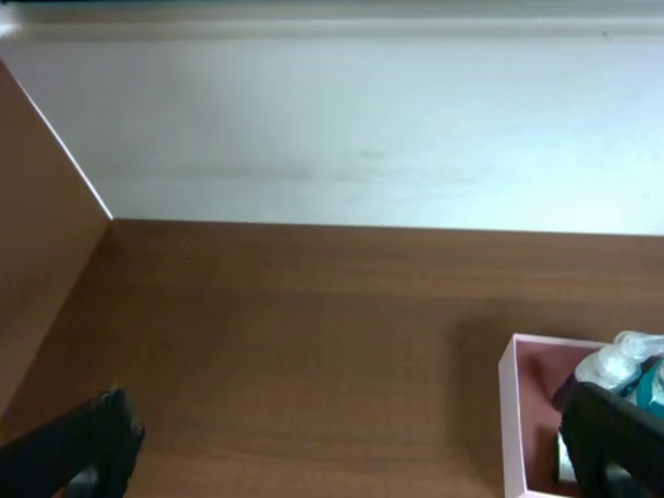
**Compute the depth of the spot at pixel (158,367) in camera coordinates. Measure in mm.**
The spot at pixel (158,367) sits about 702 mm away.

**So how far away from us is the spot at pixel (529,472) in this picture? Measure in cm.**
It's roughly 55.4 cm from the lens.

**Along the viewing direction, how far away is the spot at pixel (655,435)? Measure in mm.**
Maybe 66 mm.

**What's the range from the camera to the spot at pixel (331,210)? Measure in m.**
It's about 0.834 m away.

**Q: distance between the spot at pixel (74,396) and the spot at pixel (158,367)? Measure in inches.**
Approximately 5.0 in.

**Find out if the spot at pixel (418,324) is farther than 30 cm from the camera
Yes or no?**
Yes

